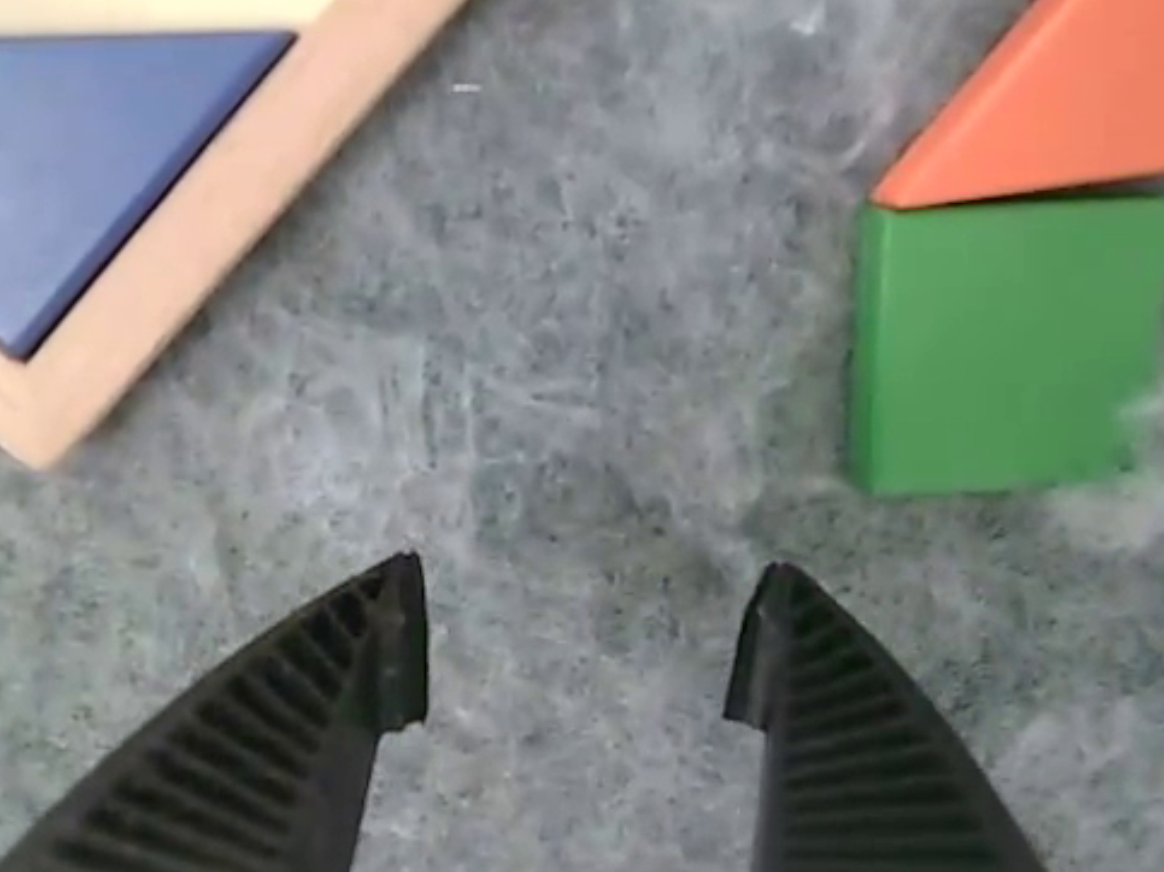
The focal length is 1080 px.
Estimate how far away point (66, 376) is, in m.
0.126
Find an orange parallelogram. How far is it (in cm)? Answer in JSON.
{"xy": [1124, 78], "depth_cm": 12.2}
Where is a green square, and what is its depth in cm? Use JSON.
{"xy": [1010, 314], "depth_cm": 12.9}
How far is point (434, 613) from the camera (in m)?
0.146
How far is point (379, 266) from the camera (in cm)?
13.3
